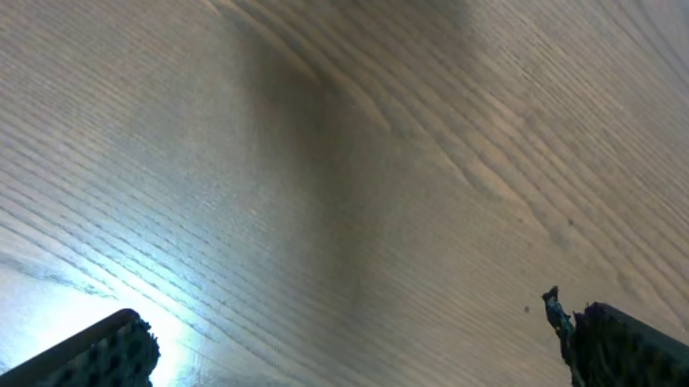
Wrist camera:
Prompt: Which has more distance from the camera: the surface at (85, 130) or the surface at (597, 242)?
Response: the surface at (597, 242)

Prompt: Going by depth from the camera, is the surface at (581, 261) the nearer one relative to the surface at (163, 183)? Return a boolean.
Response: false

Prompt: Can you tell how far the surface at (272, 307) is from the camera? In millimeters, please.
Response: 299 mm

